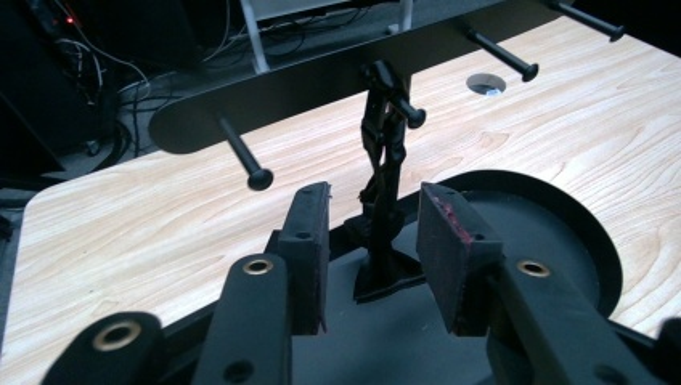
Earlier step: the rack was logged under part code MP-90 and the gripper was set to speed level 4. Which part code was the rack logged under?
MP-90
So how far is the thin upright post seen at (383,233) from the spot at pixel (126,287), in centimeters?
23.5 centimeters
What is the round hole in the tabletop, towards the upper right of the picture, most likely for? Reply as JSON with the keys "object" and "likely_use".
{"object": "hole in the desk", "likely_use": "passing cables through"}
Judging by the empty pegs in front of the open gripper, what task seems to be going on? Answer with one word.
Hanging
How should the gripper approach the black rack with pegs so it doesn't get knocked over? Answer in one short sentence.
Move in slowly between the pegs and avoid bumping the bar or its stand.
